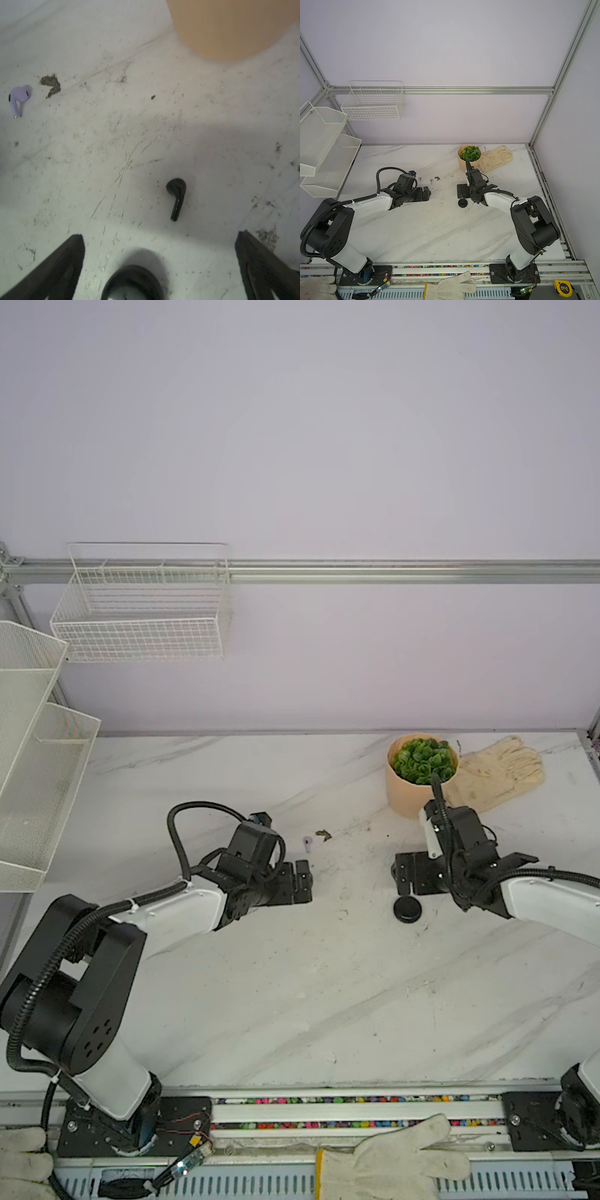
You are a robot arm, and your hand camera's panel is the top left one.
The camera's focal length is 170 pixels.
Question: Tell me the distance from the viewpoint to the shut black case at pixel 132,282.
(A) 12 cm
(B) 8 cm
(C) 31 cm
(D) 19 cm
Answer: (A)

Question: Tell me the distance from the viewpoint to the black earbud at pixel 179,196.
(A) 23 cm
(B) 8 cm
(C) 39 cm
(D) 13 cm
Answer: (D)

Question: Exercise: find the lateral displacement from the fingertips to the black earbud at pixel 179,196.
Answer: right: 2 cm

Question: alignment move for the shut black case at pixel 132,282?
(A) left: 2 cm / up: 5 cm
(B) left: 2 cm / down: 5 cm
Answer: (B)

